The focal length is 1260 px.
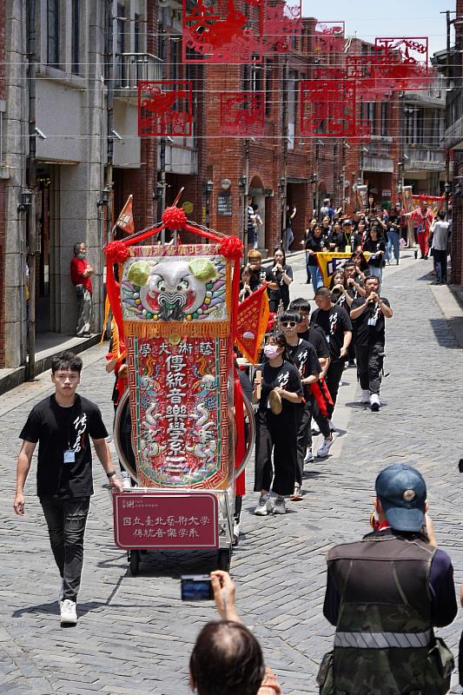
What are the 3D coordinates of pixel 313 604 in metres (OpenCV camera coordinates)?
(0.57, 1.81, 8.89)

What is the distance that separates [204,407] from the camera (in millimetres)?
9750

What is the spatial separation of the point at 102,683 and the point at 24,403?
410 inches

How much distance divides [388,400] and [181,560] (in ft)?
25.7

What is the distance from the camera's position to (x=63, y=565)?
869 cm

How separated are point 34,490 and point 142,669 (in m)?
5.00

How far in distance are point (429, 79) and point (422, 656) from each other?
2049 centimetres

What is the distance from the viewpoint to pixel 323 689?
16.2ft

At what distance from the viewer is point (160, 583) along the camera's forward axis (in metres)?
9.49

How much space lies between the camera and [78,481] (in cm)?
864

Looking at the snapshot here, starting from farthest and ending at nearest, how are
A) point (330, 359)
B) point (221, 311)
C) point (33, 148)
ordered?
point (33, 148), point (330, 359), point (221, 311)

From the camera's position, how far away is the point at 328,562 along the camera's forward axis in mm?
4914

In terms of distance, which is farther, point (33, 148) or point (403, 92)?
point (403, 92)

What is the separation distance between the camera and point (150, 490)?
9578 mm

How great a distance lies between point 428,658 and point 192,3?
29.7m

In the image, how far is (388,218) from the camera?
44.7 metres

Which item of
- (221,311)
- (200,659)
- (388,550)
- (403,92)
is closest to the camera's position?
(200,659)

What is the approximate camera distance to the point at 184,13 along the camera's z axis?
78.6 feet

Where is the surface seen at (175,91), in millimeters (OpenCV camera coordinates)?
(-1107, -5093, 25156)

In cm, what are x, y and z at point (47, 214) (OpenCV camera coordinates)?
(-449, -325, 3083)

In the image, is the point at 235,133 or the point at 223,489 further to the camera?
the point at 235,133

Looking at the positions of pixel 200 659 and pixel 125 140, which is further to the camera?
pixel 125 140

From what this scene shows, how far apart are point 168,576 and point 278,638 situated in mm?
1690
